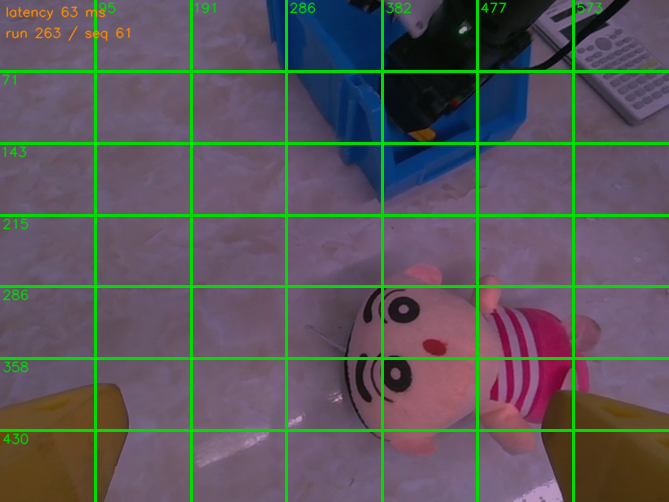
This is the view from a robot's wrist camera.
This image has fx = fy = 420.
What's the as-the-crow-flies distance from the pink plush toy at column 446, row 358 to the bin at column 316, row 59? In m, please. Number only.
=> 0.279
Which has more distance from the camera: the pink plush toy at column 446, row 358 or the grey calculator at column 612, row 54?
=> grey calculator
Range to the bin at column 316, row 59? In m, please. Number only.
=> 0.379
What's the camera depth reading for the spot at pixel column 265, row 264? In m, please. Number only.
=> 0.384
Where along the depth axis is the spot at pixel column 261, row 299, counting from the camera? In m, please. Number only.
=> 0.372
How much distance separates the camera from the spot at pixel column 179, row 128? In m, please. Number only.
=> 0.433
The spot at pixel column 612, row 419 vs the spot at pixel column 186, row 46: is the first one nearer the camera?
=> Yes
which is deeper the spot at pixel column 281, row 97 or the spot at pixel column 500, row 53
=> spot at pixel column 281, row 97
